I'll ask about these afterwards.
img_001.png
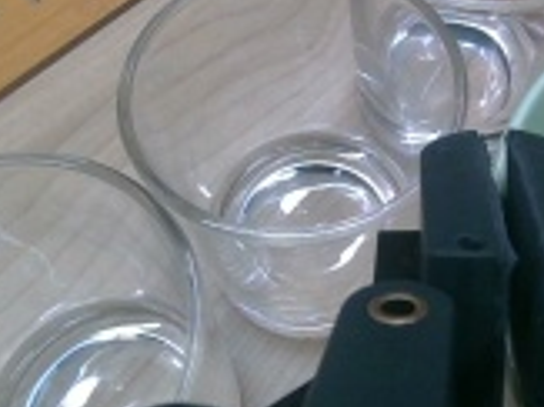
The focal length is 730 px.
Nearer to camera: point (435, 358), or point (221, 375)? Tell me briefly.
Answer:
Should be point (435, 358).
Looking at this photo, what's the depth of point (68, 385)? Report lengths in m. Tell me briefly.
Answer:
Looks like 0.210 m.
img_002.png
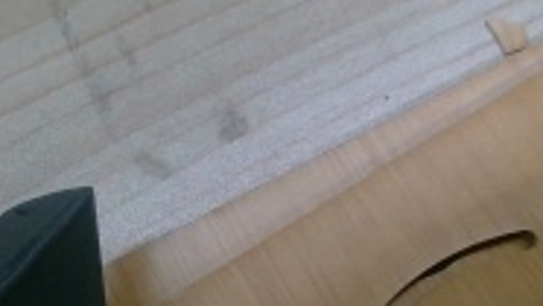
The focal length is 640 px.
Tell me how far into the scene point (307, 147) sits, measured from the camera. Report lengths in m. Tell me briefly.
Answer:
Point (307, 147) sits about 0.120 m away.
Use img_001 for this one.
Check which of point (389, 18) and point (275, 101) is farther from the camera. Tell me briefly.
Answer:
I'd go with point (275, 101).
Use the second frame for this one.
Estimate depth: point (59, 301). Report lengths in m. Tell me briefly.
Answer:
Its depth is about 0.078 m.
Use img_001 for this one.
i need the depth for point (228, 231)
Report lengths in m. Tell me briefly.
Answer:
It's roughly 0.144 m from the lens.
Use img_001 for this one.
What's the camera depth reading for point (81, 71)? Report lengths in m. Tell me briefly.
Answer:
Estimated at 0.267 m.
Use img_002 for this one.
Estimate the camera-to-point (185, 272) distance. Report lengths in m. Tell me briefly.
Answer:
I'd estimate 0.108 m.
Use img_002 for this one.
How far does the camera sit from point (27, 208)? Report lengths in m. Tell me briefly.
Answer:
Point (27, 208) sits about 0.085 m away.
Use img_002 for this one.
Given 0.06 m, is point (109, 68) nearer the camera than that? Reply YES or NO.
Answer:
NO
